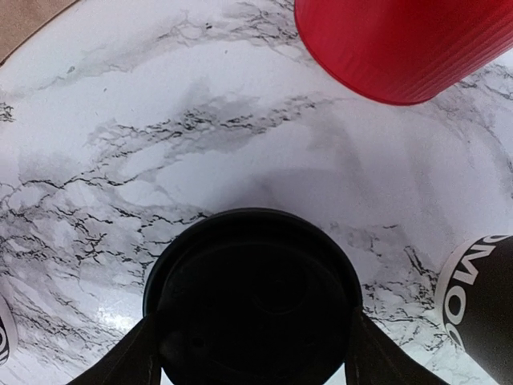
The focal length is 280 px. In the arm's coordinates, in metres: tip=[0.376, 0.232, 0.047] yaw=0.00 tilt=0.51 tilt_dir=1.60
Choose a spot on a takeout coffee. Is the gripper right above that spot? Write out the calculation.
Takeout coffee: at (252, 293)
Going straight down, the gripper lands at: (252, 330)
Gap right in the image ≈ 0.001 m
Gap up in the image ≈ 0.018 m
Image right, in the arm's axes = (cos(yaw), sin(yaw)) = (cos(0.00), sin(0.00)) = (1.000, 0.000)
Image up, in the arm's axes = (-sin(yaw), cos(yaw)) = (0.000, 1.000)
Move = gap right × image right + gap up × image up = 0.001 × (1.000, 0.000) + 0.018 × (0.000, 1.000) = (0.001, 0.018) m
New position = tip + move = (0.376, 0.232) + (0.001, 0.018) = (0.377, 0.250) m
Length of the move = √(0.001² + 0.018²) = 0.018 m
Lined up (within 0.02 m)? 0.018 < 0.02, so yes
